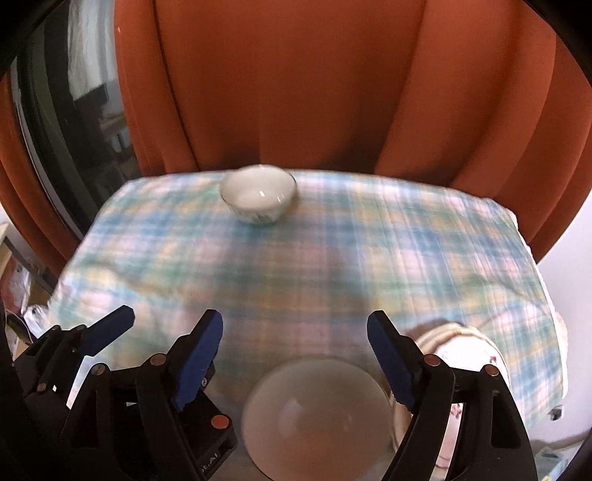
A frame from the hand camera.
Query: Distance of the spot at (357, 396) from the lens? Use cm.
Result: About 15.7 cm from the camera.
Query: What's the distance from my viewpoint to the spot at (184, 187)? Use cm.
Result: 45.8 cm, roughly.
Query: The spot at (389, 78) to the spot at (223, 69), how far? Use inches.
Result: About 11.8 in, straight-line.
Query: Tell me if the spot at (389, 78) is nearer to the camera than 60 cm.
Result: Yep
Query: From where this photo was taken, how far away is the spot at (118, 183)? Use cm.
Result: 119.5 cm or so.
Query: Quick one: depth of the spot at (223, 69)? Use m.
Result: Somewhere near 0.296 m.
